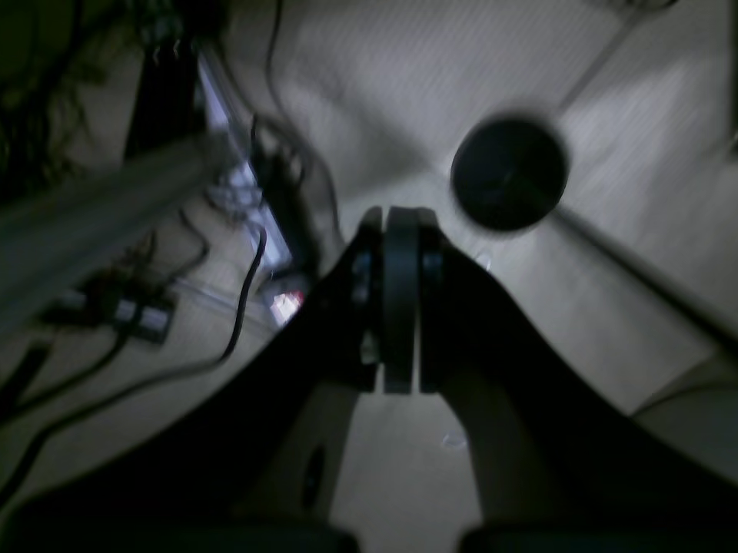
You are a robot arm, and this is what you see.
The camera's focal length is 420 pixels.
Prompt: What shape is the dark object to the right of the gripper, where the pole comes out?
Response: Round, like a disc.

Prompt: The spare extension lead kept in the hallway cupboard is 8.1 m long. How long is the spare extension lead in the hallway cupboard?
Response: The spare extension lead is 8.1 m long.

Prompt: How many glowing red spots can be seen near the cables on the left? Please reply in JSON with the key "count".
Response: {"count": 1}

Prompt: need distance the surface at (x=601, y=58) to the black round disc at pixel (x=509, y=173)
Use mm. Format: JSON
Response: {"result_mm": 243}

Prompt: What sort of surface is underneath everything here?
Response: It is a pale, greyish surface, dimly lit, with cables lying across it.

